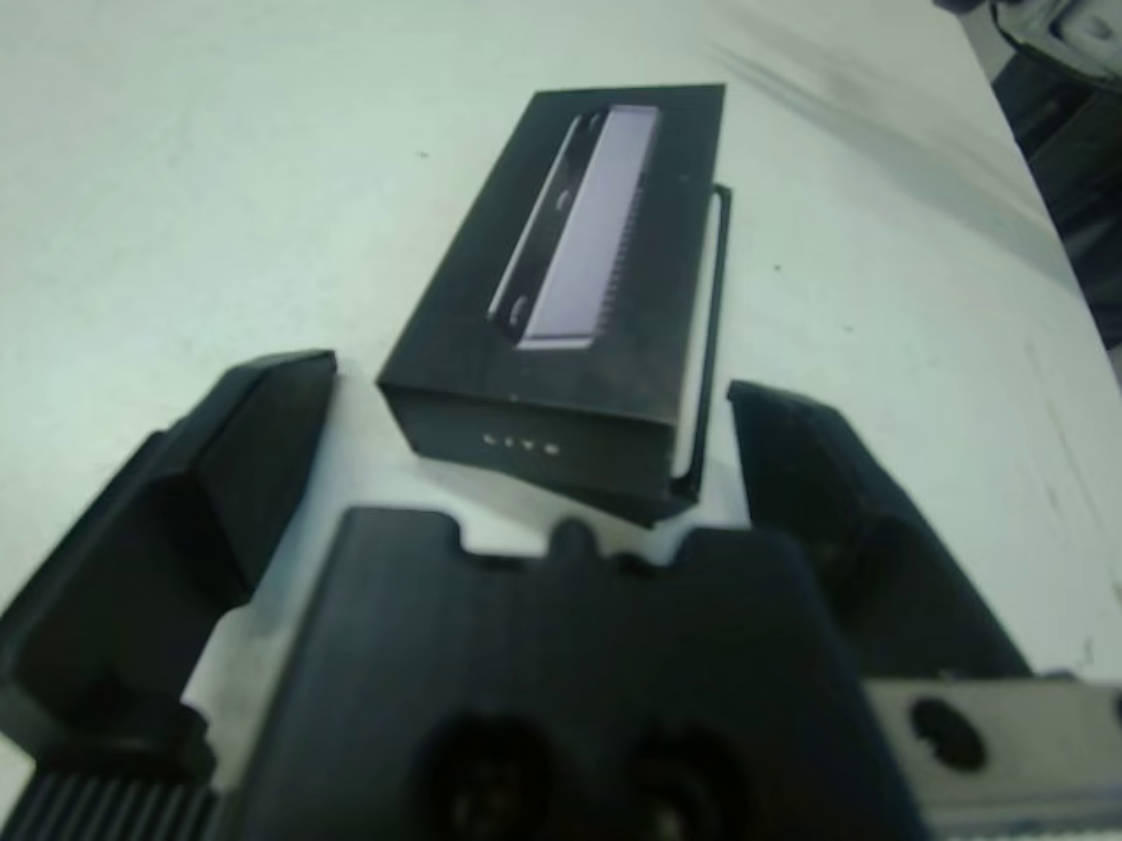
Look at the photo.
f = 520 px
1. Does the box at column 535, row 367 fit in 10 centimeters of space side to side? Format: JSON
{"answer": true}
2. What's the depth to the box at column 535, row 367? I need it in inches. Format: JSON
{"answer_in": 3.8}
